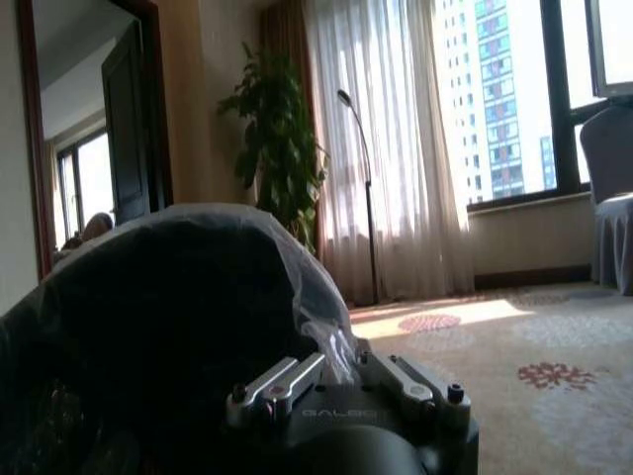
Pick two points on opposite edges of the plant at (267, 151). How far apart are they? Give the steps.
Actual span ≈ 61.7 cm
Opposite edges: (236, 164), (313, 134)
Apparent span = √((313 - 236)² + (164 - 134)²) = 83 px
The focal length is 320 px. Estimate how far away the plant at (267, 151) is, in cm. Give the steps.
Distance = focal length · actual span / apparent span = 320 · 61.7 / 83 = 237.9 cm
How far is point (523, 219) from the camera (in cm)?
244.5
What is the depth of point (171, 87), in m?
2.613
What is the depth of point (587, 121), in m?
2.228
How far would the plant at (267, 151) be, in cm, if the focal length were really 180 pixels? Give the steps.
Distance = focal length · actual span / apparent span = 180 · 61.7 / 83 = 133.8 cm
